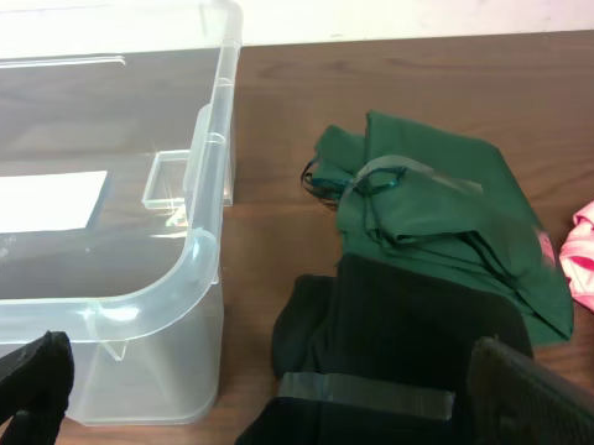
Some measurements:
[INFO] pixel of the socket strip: socket strip not found
